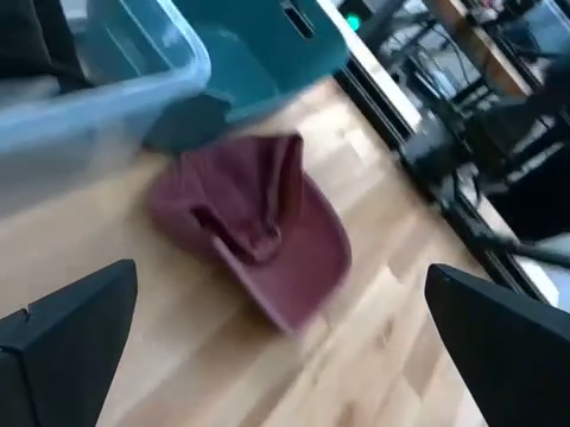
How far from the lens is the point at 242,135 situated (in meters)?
0.472

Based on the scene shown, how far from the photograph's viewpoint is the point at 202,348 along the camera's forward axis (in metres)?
0.328

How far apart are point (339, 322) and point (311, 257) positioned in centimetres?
7.9

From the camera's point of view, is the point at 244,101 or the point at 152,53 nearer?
the point at 152,53

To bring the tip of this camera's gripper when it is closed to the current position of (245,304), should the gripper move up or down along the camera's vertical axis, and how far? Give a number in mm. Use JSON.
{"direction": "down", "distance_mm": 68}

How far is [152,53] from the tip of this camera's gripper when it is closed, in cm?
24.9

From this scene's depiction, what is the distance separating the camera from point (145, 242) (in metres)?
0.340

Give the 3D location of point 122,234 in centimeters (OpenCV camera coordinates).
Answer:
(-14.4, 1.8, 33.1)

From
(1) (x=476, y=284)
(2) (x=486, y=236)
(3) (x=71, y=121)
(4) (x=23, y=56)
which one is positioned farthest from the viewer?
(2) (x=486, y=236)

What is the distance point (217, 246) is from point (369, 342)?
233 millimetres

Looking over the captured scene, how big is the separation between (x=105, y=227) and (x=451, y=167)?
0.555 m

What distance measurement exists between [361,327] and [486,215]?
1.480ft

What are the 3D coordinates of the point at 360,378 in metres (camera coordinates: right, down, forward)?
(0.080, 0.177, 0.414)

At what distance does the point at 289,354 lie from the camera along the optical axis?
0.376 metres

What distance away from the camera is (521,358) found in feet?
0.252

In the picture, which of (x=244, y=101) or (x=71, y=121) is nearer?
(x=71, y=121)

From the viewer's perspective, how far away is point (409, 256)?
0.562 meters

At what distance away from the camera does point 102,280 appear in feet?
0.287

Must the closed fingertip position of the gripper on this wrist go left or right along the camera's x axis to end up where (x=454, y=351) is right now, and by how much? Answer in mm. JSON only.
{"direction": "right", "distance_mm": 39}

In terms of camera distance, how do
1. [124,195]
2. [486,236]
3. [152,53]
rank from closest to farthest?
1. [152,53]
2. [124,195]
3. [486,236]

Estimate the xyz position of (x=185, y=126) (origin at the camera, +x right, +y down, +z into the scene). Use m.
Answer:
(-0.090, -0.079, 0.342)

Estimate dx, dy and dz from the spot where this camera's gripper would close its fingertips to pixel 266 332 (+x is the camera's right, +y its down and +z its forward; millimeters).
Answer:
(-21, 96, 262)

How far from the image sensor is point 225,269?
0.376m

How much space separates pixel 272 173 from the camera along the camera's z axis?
1.383 feet

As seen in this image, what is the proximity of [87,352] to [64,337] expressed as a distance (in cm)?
1.0

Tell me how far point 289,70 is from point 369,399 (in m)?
0.416
